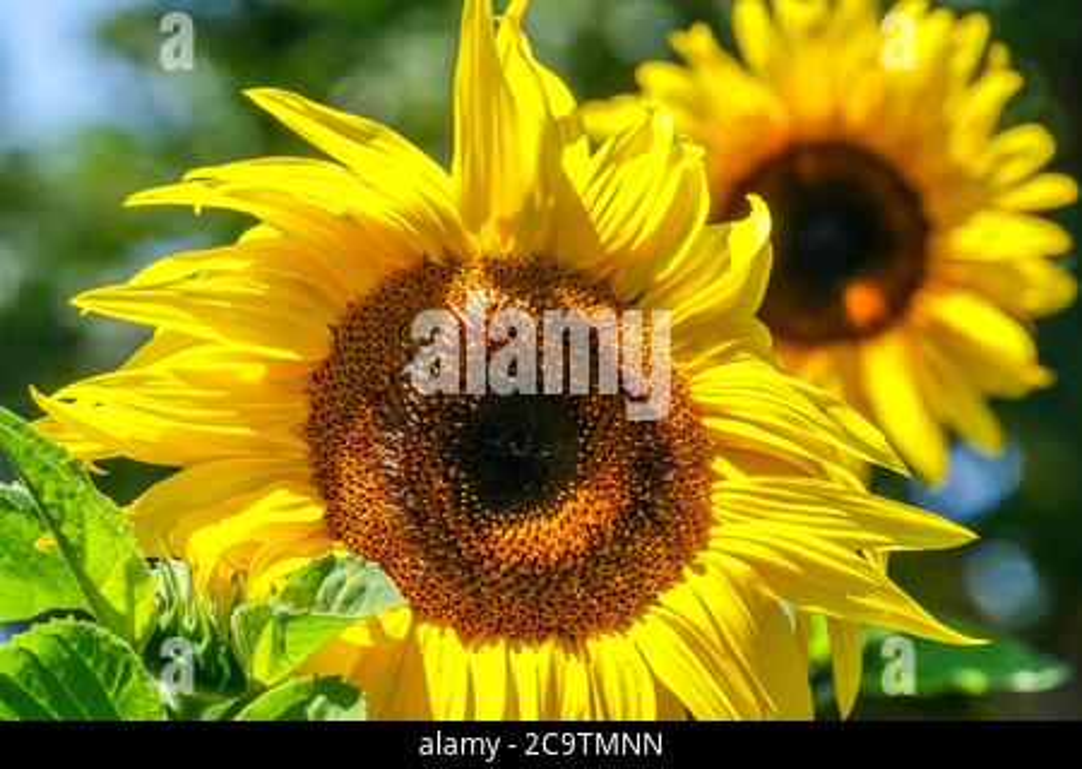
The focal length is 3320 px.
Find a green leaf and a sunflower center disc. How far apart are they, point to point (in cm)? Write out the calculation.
Green leaf: pixel (967, 666), depth ≈ 99.0 cm
Sunflower center disc: pixel (501, 472), depth ≈ 86.4 cm
Offset across the image ≈ 15.0 cm
Depth offset = 99.0 − 86.4 = 12.6 cm
Total distance = √(offset across the image² + depth offset²) = √(15.0² + 12.6²) = 19.6 cm
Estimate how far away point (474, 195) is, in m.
0.862
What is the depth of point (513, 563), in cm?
85.1
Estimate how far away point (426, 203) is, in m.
0.855
